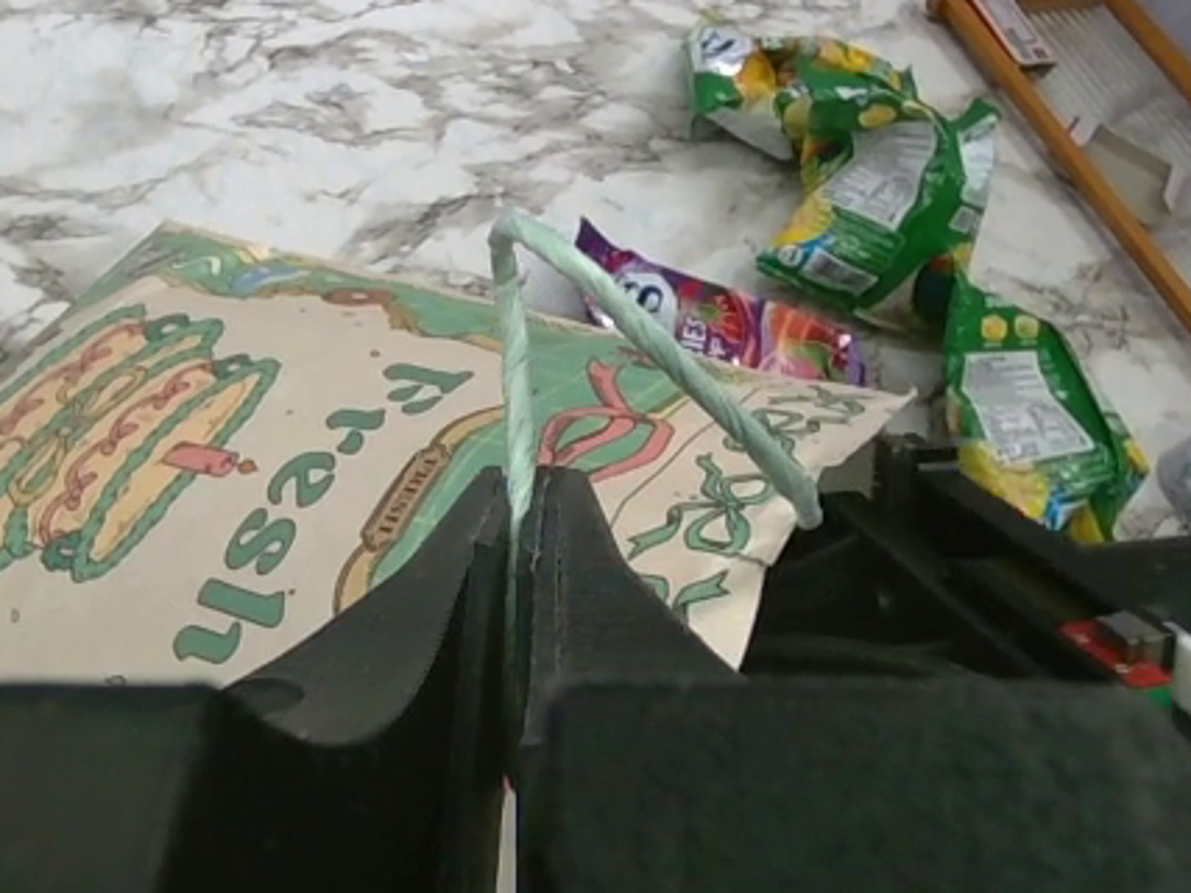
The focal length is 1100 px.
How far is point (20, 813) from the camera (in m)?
0.031
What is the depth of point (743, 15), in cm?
70.4
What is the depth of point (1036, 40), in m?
0.745
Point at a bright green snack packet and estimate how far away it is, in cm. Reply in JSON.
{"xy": [1044, 439], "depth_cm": 49.6}
